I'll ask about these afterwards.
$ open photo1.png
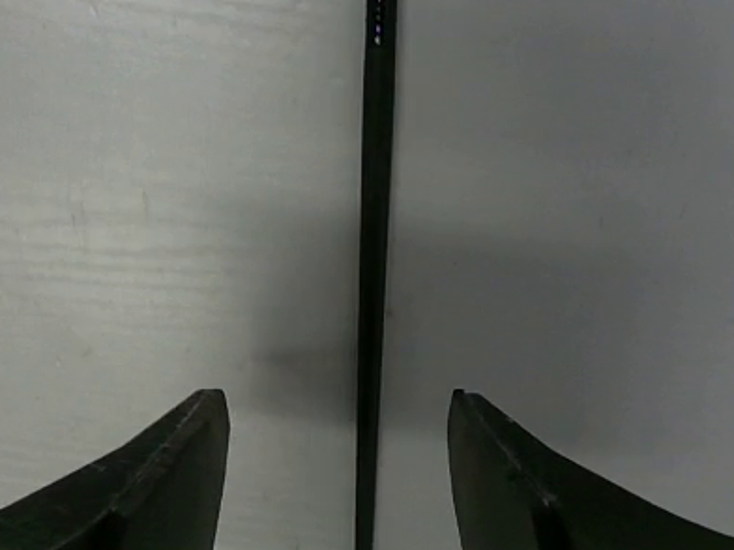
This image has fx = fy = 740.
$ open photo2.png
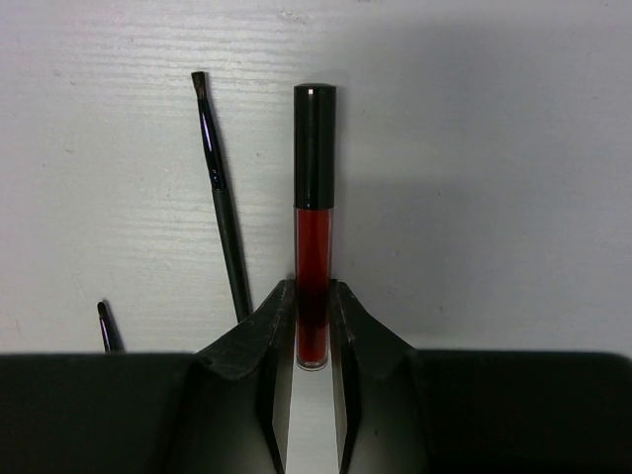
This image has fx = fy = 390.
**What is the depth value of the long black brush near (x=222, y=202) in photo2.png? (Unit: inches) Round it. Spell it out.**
five inches

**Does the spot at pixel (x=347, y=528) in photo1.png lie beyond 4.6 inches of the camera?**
yep

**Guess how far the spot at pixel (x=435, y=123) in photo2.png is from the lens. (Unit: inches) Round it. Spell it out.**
five inches

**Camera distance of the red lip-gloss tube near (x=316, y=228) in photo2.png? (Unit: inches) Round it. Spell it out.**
five inches

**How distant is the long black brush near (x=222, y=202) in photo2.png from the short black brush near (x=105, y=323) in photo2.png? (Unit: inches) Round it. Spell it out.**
three inches

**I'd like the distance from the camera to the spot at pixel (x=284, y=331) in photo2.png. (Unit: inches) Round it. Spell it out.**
four inches

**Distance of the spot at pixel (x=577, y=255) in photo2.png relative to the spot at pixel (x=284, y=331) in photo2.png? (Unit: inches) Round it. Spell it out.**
four inches

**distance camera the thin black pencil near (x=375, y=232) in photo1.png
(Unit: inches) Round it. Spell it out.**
six inches

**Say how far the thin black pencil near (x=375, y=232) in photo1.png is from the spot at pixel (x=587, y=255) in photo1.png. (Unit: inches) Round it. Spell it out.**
two inches

